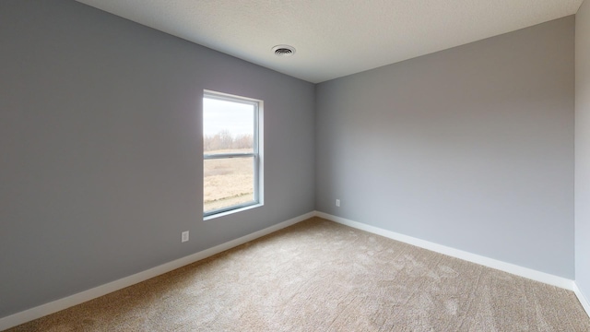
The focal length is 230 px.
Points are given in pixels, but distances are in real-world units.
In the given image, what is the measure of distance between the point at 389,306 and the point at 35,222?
9.44ft

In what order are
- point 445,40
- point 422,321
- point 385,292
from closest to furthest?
point 422,321 → point 385,292 → point 445,40

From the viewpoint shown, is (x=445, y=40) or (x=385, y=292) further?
(x=445, y=40)

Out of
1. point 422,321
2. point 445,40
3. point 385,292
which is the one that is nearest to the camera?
point 422,321

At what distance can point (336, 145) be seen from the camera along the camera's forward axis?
13.1ft

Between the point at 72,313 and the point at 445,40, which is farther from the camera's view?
the point at 445,40

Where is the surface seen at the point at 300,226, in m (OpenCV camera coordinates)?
(0.10, 1.01, 3.82)

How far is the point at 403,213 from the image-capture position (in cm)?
322

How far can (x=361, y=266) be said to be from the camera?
255 cm

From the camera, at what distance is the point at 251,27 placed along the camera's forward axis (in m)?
2.26

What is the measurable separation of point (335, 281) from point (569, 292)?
2.09 metres

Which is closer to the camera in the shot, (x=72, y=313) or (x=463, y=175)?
(x=72, y=313)

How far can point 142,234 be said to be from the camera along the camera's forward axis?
2.29 metres

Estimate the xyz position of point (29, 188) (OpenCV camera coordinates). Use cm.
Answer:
(-200, 17, 172)

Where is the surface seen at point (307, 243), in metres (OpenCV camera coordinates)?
(0.17, 1.07, 3.14)

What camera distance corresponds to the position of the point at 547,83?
2.21 metres

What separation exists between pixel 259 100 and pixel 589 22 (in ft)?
10.6

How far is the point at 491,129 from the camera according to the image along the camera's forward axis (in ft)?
8.24

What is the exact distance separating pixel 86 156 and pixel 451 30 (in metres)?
3.63

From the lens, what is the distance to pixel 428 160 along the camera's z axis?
2.98 metres

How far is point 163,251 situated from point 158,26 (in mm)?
2298

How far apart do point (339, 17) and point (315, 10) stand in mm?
248

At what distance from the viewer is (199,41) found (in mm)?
2574
